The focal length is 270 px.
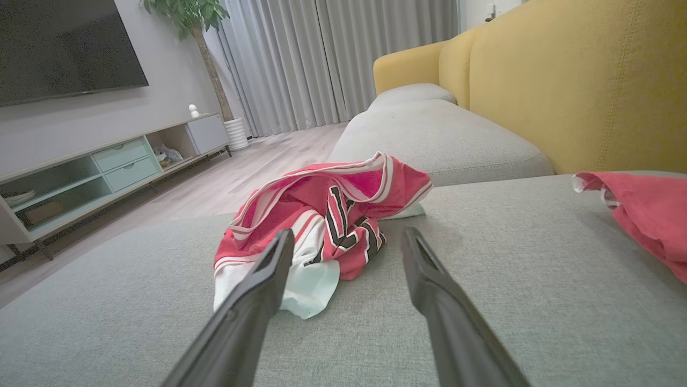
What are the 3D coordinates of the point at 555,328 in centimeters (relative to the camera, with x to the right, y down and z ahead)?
(14.3, 7.7, 17.4)

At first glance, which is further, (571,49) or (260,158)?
(260,158)

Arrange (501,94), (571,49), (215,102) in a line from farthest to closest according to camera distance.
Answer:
(215,102), (501,94), (571,49)

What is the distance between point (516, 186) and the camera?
0.372 metres

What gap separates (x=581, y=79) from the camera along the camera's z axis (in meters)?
0.472

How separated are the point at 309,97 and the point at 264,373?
148.98 inches

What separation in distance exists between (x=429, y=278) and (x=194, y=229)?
0.471 meters

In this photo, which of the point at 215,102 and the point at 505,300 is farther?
the point at 215,102

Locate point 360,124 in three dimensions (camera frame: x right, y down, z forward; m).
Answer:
(0.068, -0.373, 1.098)

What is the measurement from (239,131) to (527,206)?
340.7 cm

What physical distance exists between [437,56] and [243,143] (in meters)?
2.351

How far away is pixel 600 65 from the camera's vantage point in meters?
0.426

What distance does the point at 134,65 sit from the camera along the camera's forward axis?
2209 mm

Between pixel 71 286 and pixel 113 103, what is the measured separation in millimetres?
2522

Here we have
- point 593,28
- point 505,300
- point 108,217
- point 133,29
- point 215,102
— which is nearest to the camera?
point 505,300

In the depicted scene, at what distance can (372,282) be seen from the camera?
24.2 centimetres

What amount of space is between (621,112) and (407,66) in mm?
2367

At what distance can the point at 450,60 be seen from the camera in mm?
1744

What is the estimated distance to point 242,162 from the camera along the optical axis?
267.1cm

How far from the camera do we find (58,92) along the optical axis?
167.6cm

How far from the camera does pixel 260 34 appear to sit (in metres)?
3.300

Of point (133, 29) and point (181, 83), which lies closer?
point (133, 29)

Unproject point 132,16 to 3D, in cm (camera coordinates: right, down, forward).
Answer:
(-193.0, -180.4, 229.2)
